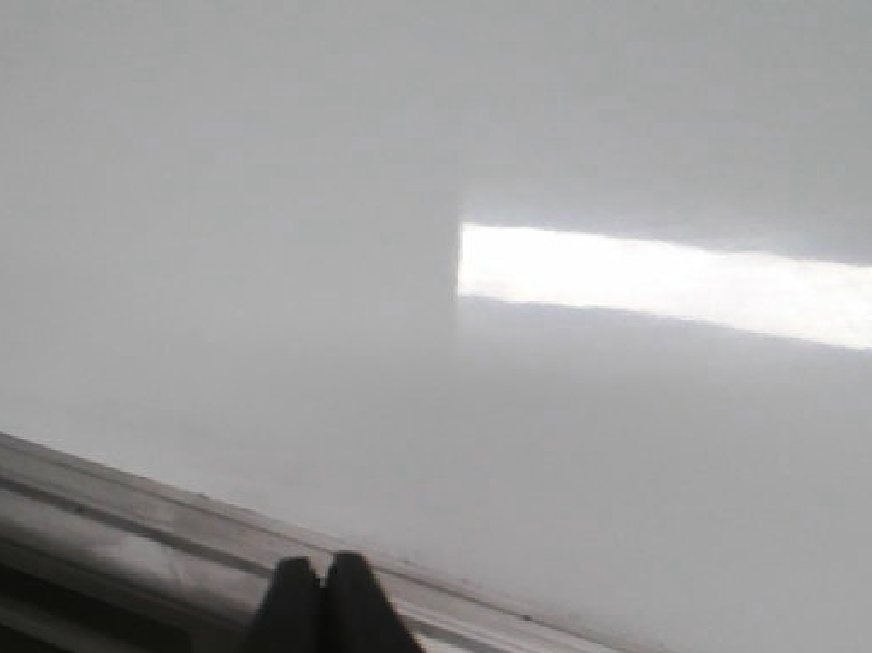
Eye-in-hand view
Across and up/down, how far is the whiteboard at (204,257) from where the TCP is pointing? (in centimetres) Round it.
left 3 centimeters, up 3 centimeters
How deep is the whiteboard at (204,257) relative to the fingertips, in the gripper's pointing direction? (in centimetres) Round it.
9 centimeters
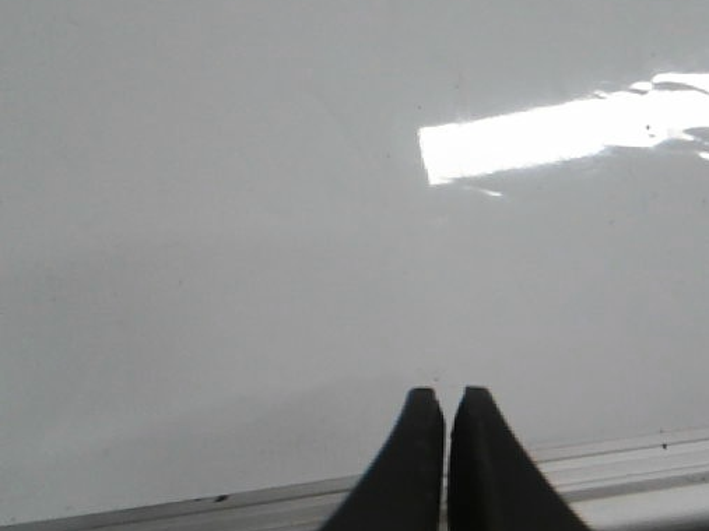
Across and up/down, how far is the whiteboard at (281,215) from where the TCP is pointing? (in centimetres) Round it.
left 4 centimeters, up 2 centimeters
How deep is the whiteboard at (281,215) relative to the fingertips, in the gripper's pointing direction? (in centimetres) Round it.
6 centimeters
